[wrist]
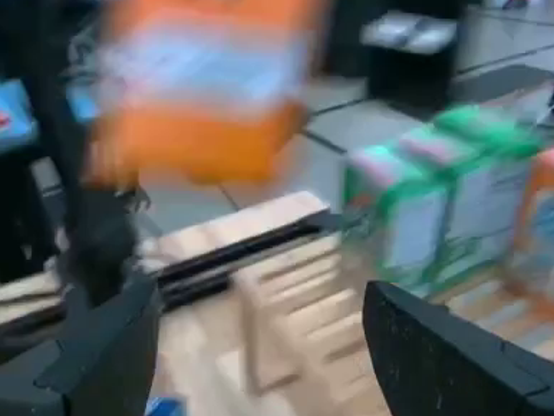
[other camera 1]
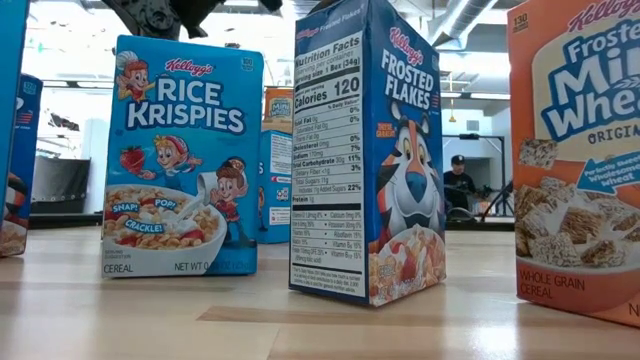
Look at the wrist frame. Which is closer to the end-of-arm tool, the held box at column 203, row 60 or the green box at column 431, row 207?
The held box
